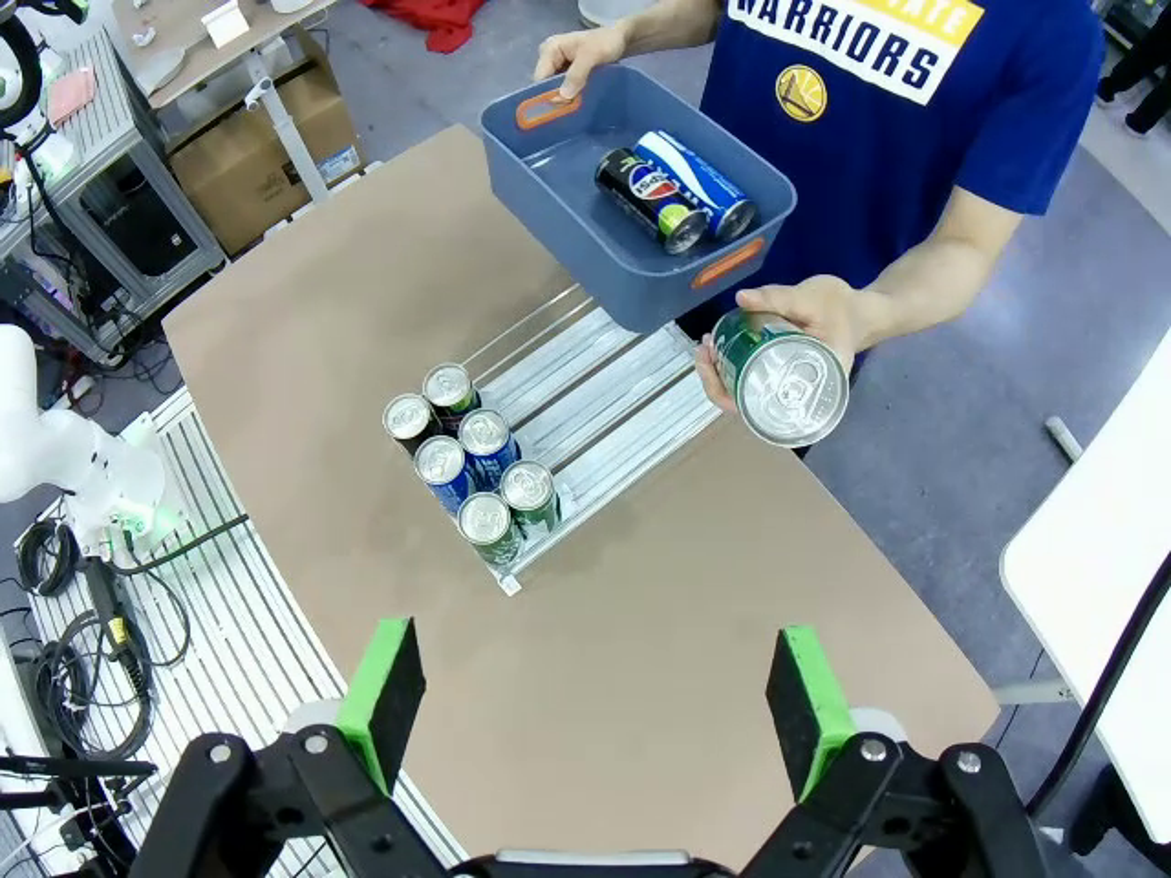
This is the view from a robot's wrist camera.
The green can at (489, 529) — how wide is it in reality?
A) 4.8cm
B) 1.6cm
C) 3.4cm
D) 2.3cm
A)

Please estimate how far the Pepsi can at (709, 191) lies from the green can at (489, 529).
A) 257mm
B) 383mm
B)

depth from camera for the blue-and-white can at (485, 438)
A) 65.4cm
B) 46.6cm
A)

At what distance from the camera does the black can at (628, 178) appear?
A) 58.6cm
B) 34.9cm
A)

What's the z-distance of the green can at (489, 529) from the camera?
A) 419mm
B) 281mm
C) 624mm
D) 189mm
C)

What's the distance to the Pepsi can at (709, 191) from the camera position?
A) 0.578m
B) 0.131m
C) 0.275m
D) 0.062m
A)

